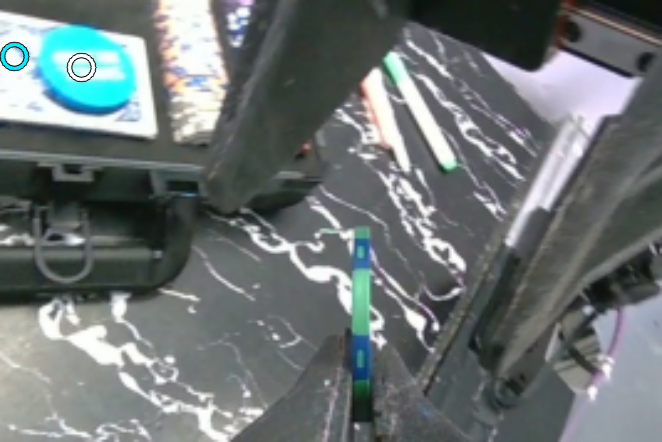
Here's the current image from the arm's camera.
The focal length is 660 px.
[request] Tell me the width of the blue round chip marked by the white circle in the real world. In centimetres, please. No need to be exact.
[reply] 5 centimetres.
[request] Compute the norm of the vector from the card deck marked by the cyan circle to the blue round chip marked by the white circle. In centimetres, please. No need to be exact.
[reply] 3 centimetres.
